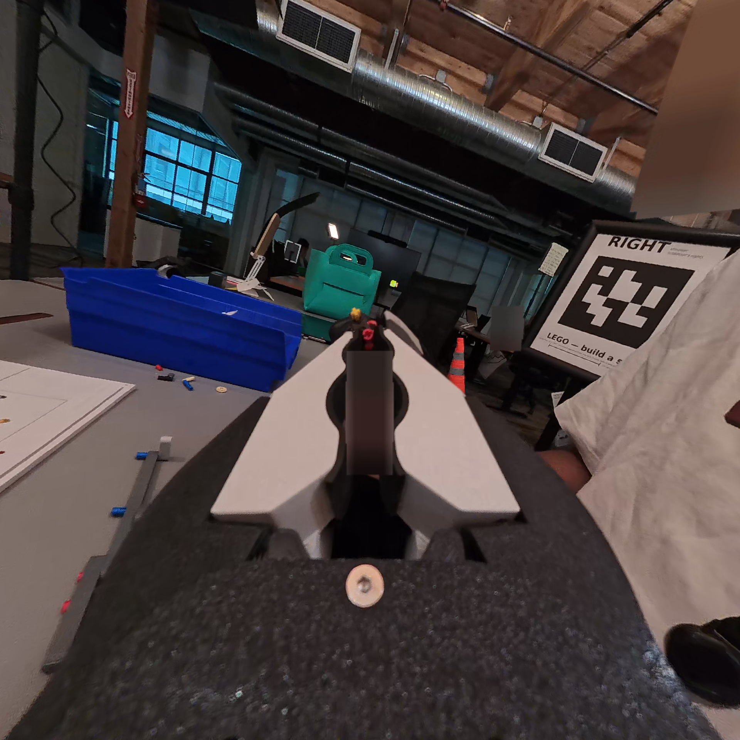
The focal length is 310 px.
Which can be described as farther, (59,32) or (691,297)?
(59,32)

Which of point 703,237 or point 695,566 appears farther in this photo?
point 703,237

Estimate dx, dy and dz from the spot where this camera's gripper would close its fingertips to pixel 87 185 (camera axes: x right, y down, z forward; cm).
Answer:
(-408.5, -264.8, 433.9)

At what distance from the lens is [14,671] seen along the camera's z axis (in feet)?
0.44

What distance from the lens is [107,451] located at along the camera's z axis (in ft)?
0.87

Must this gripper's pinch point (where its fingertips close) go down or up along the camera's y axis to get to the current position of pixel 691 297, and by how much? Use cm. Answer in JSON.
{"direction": "up", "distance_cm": 5.8}

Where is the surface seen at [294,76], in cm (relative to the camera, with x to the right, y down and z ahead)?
(-99.2, -386.3, 408.6)

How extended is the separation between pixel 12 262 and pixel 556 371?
1.09 meters

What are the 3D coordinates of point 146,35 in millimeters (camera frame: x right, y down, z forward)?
(-2249, -3361, 3121)

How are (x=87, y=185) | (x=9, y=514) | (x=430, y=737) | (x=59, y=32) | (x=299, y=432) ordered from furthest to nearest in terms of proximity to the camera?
(x=87, y=185) → (x=59, y=32) → (x=9, y=514) → (x=299, y=432) → (x=430, y=737)

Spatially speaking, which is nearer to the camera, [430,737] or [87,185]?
[430,737]

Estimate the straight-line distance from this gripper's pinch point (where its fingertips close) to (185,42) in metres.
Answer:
6.15

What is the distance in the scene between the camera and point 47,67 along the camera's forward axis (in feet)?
11.78

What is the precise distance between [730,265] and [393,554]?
15.42 inches

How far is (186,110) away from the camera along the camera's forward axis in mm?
4380

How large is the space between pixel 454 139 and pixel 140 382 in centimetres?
405.4

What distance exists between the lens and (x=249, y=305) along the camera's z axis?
61.2cm

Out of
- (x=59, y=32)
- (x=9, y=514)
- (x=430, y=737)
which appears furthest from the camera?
(x=59, y=32)

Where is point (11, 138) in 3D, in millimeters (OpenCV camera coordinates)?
(-3945, -2549, 3419)

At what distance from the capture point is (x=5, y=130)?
10.990ft

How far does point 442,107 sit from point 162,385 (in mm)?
3834

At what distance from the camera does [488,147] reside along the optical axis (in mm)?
3295

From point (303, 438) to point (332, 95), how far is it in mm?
5619

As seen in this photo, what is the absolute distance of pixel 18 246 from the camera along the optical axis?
58.8cm

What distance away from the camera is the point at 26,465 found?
22.4cm

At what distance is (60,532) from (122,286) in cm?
31.2

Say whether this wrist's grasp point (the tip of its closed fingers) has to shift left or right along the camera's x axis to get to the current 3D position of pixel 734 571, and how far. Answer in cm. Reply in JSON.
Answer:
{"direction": "right", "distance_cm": 21.4}
